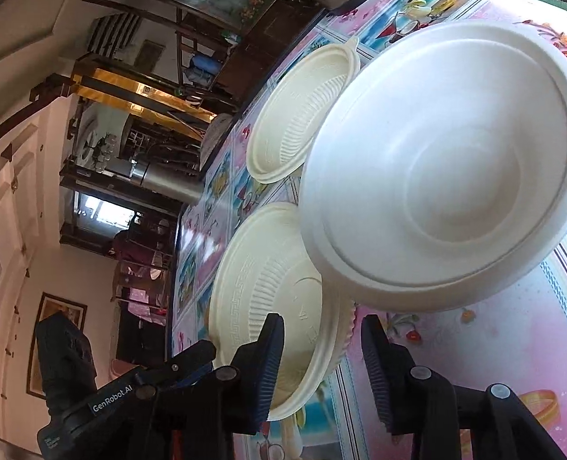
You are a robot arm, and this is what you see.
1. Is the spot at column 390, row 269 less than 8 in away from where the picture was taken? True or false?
True
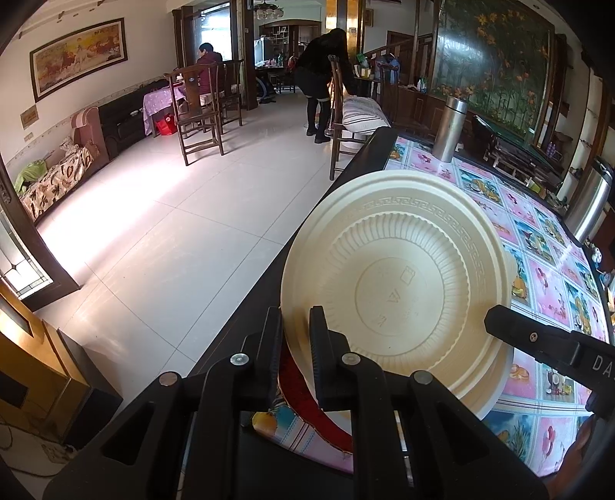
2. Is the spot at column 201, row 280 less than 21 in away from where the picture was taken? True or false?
False
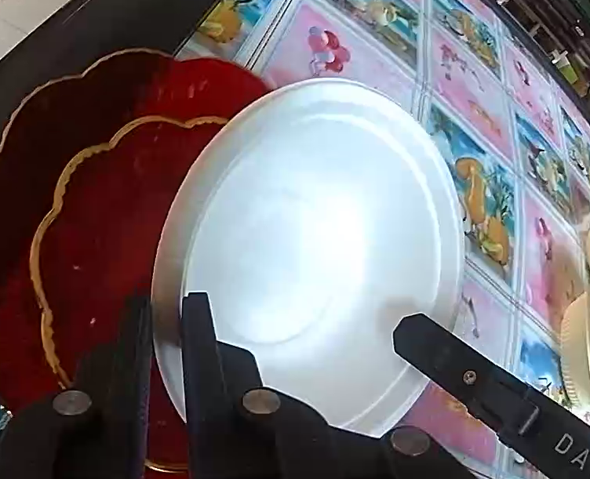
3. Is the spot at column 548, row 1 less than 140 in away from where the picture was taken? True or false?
True
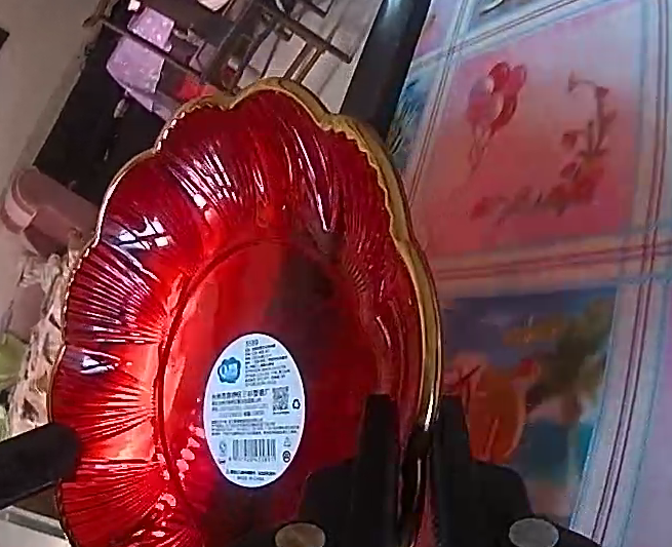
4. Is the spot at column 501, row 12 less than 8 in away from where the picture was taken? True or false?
False
